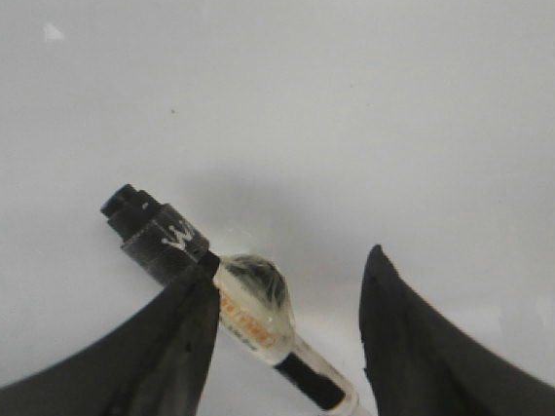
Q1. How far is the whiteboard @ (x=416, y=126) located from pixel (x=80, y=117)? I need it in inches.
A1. 4.5

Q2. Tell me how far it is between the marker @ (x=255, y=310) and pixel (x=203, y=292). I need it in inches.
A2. 2.4

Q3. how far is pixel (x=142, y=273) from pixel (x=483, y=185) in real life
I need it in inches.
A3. 5.2

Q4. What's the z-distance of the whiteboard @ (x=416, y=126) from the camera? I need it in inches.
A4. 6.4

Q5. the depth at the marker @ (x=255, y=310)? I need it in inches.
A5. 6.6

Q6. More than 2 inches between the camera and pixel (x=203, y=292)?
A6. Yes.

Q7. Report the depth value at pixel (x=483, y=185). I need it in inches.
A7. 6.8

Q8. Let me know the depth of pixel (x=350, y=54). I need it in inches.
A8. 6.1

